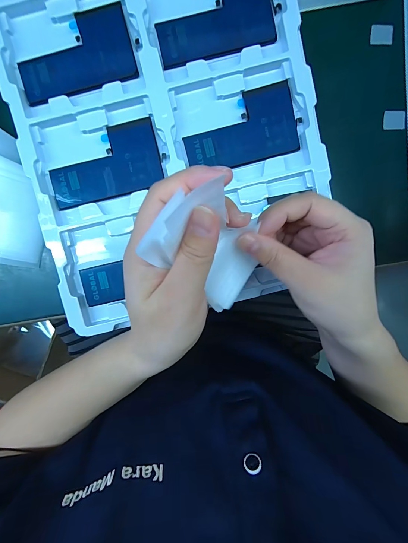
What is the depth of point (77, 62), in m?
0.23
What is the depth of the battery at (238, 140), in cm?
24.2
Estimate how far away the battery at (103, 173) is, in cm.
24.4
